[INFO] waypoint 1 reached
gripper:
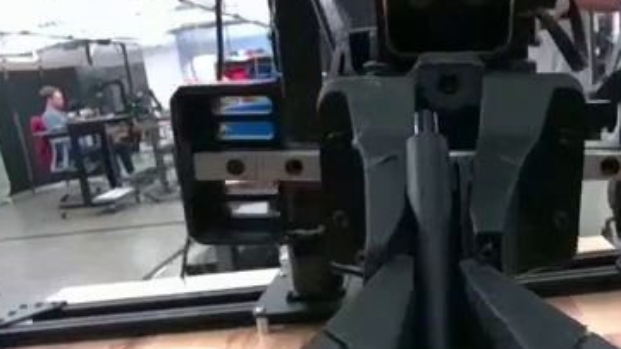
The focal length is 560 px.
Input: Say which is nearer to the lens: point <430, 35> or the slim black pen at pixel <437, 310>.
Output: The slim black pen at pixel <437, 310>
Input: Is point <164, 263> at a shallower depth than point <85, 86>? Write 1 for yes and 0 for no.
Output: 1
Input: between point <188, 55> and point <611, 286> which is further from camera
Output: Point <188, 55>
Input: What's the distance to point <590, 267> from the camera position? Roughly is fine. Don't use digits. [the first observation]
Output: Fifty-seven centimetres
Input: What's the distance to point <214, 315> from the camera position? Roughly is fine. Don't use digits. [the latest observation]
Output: Sixty-two centimetres
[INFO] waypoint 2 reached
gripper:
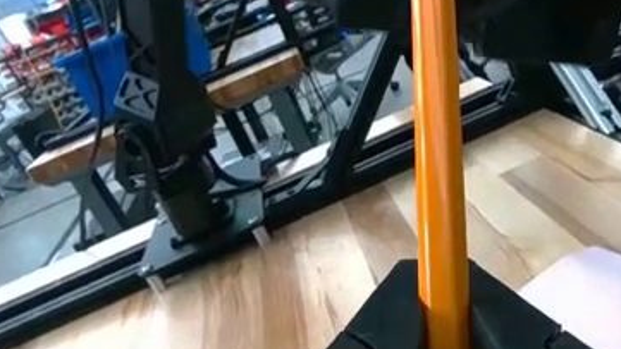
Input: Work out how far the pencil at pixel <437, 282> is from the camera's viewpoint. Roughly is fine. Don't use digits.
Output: Eight centimetres
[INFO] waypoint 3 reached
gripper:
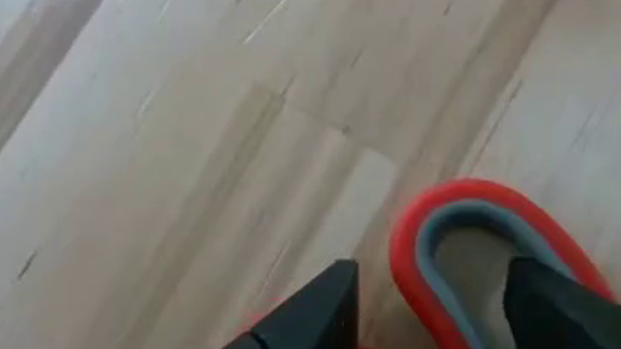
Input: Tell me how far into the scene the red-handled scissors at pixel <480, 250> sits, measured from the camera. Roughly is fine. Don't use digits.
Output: Eleven centimetres
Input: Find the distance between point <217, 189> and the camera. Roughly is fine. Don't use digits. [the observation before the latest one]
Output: Fifty-eight centimetres
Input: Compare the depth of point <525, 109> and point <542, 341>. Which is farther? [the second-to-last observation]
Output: Point <525, 109>
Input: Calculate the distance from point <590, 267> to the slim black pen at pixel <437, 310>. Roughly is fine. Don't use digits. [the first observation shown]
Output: Fifty-six centimetres
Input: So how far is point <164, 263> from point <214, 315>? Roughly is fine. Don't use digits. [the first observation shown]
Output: Two hundred ninety-nine centimetres
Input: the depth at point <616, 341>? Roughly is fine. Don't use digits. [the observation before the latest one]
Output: Twenty-six centimetres
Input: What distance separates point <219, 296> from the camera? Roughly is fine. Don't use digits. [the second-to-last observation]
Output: Forty-nine centimetres
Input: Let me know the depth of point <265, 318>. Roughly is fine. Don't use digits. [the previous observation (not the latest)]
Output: Forty-three centimetres
